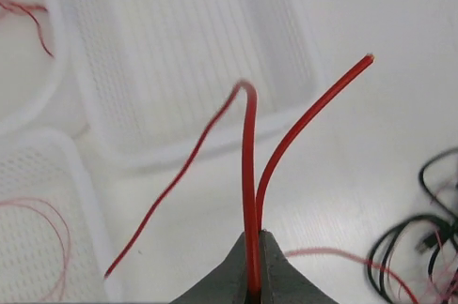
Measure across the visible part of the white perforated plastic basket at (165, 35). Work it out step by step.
True span ≈ 25.5 cm
Edge pixels: (77, 72), (295, 6)
Span in the image = √((295 - 77)² + (72 - 6)²) = 228 px
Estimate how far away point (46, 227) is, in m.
0.489
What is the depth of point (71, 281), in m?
0.482
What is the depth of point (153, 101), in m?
0.500
